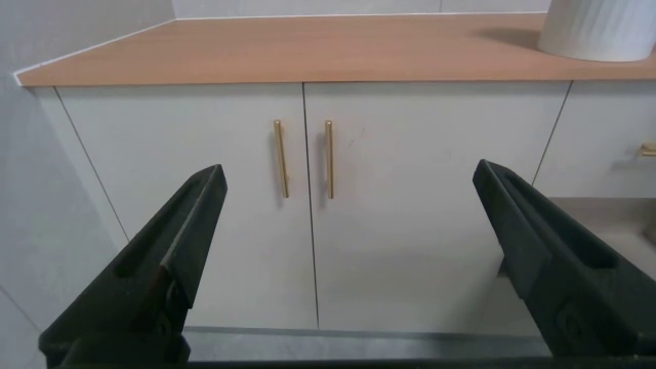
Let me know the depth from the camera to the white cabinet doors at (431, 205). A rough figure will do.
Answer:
64 centimeters
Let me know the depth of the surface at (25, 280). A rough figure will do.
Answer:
53 centimeters
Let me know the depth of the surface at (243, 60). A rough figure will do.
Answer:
55 centimeters
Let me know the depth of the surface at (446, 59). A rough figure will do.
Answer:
52 centimeters
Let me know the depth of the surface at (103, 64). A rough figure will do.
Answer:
55 centimeters
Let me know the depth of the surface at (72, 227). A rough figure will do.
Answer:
62 centimeters
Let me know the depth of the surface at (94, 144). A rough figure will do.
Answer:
59 centimeters
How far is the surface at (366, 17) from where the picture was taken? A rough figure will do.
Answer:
94 centimeters
